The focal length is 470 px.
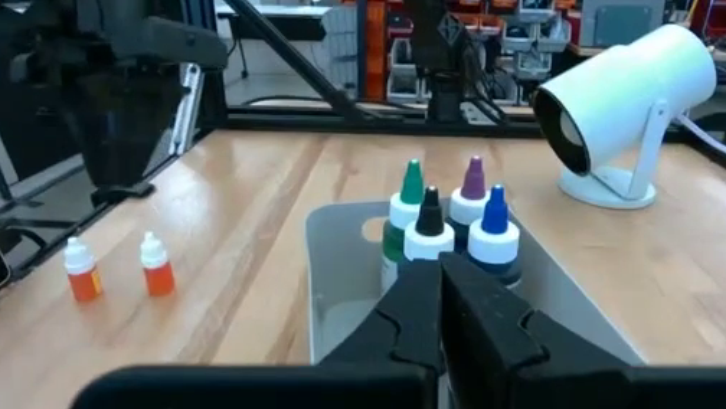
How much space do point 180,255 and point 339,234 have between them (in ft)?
0.533

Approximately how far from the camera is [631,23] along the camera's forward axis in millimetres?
1921

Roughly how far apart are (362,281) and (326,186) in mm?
210

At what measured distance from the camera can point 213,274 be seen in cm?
38.8

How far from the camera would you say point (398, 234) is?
0.278 metres

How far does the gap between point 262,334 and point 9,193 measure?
2625 mm

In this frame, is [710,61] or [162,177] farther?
[162,177]

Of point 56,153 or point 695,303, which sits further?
point 56,153

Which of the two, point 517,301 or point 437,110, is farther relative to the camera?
point 437,110

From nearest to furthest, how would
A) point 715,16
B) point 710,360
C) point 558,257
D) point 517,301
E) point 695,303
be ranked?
point 517,301
point 710,360
point 695,303
point 558,257
point 715,16

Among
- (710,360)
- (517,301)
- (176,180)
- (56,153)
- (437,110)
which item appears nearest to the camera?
(517,301)

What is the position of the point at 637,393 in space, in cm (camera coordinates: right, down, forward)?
(2.1, 1.5, 3.5)

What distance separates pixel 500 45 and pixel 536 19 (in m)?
0.182

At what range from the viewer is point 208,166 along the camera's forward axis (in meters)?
0.594

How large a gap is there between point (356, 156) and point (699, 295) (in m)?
0.407

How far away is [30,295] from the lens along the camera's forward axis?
368mm

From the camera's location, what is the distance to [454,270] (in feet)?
0.306

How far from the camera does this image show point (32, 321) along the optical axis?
342 millimetres

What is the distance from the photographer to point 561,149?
0.509 meters

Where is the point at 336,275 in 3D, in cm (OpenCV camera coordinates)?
(-1.9, 5.2, 34.4)

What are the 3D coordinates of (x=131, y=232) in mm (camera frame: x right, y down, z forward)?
(-215, 26, 450)

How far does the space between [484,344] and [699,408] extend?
0.117ft

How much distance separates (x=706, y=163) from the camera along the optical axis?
1.905 ft
